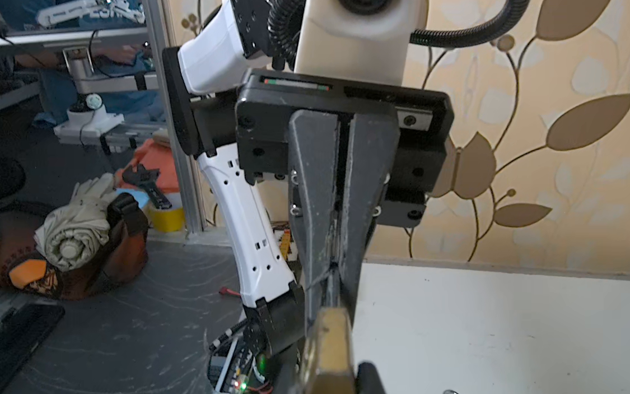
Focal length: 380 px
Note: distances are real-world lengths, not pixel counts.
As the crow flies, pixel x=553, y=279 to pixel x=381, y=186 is 74.8 centimeters.
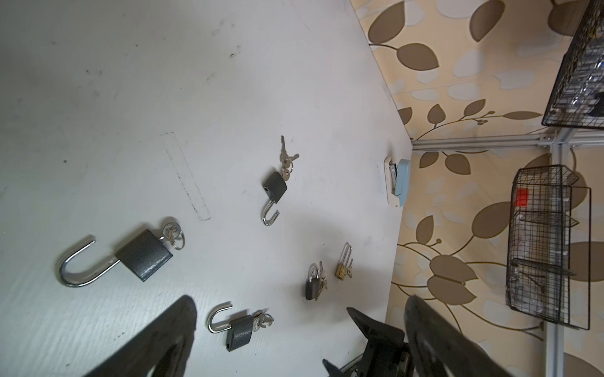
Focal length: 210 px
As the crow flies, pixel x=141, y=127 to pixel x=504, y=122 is 93.5 centimeters.
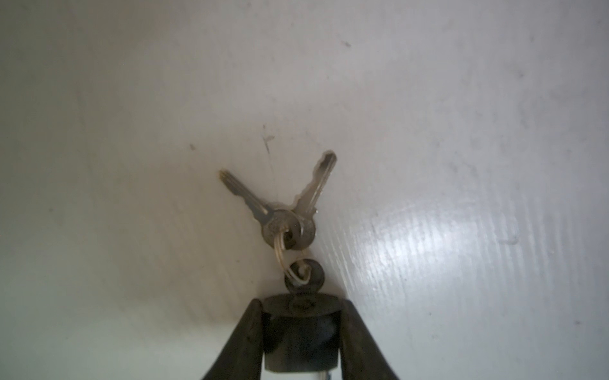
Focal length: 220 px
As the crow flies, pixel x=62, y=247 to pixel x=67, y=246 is 0.2 centimeters.
